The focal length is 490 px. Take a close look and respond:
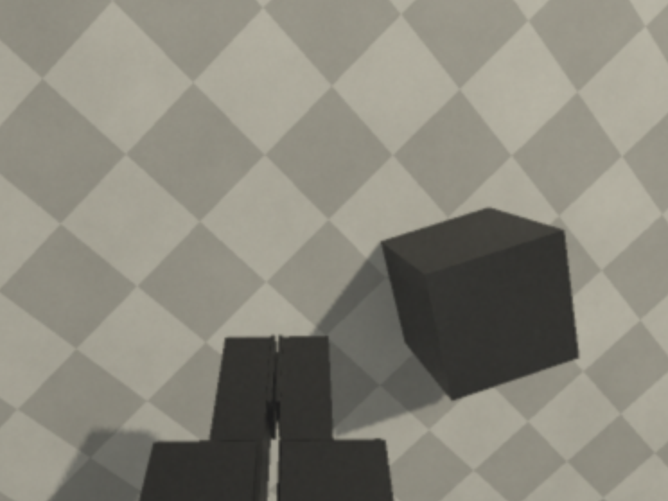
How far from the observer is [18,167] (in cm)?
19.1

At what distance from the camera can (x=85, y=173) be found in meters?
0.196

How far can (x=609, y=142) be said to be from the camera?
242 mm

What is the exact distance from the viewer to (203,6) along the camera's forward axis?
0.191m

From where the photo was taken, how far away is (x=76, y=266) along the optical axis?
0.670 feet

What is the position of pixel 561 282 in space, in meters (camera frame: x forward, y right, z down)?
(0.190, 0.086, 0.013)

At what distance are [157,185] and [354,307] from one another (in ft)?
0.350

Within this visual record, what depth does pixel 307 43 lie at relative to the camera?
0.203 meters

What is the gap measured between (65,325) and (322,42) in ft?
0.545

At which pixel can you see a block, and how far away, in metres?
(483, 298), 0.185 metres

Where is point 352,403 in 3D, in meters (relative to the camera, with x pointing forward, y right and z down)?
(0.248, 0.009, 0.079)

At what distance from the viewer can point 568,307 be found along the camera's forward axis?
193 millimetres

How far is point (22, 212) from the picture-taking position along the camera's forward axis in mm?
195
